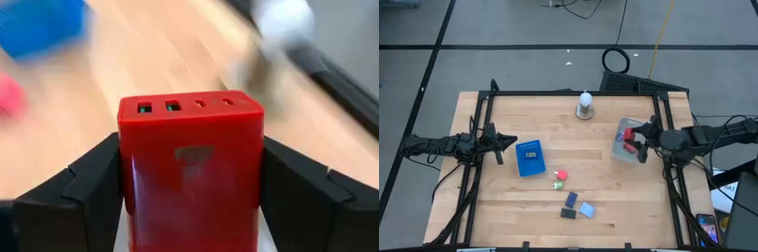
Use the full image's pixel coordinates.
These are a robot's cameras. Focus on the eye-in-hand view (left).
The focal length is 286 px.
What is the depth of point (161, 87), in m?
0.41
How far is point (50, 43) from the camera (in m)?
0.45
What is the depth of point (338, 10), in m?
2.04
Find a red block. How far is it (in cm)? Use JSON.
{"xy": [191, 166], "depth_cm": 8.6}
